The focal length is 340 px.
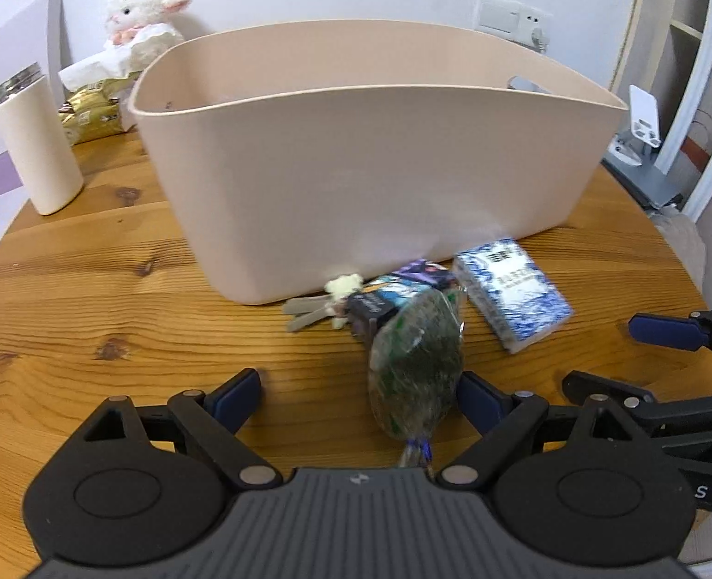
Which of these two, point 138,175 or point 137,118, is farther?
point 138,175

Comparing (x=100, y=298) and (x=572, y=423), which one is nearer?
(x=572, y=423)

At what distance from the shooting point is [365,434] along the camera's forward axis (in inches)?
5.64

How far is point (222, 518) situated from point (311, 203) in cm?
11.0

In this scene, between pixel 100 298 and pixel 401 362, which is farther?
pixel 100 298

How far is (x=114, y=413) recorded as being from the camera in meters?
0.08

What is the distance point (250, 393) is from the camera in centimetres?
13.0

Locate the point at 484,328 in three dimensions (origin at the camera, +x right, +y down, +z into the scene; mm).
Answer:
(71, 22, 181)

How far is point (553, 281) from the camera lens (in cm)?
20.7

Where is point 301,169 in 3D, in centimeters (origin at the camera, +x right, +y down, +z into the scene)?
(-1.9, -4.2, 11.4)

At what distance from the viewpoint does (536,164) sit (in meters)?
0.15

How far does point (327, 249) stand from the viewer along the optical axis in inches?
6.06

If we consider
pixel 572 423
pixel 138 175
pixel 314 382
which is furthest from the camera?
pixel 138 175

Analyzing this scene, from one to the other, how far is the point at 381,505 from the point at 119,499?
0.161 feet

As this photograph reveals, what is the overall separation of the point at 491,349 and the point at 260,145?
148mm

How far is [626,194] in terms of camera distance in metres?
0.31

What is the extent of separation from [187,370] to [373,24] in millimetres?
303

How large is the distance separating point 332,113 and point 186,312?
13.8 cm

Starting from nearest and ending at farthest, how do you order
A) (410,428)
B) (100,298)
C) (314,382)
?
1. (410,428)
2. (314,382)
3. (100,298)

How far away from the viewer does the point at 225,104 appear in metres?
0.09

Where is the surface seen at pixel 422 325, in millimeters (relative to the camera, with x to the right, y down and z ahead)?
(24, 13, 123)

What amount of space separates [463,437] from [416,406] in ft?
0.14

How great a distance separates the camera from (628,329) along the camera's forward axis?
183mm
